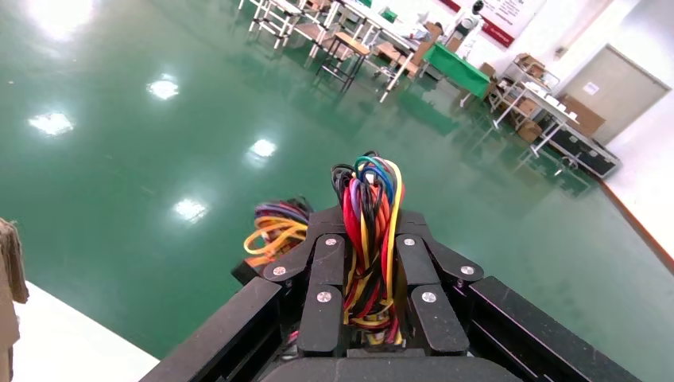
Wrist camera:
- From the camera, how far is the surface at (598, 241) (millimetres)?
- around 3766 mm
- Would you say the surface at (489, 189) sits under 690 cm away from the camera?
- yes
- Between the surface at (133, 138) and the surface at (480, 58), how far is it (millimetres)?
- around 4837 mm
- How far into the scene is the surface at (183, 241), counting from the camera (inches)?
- around 56.0 in
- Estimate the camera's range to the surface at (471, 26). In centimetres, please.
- around 442.3 cm
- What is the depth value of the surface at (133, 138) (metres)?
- around 1.666 m
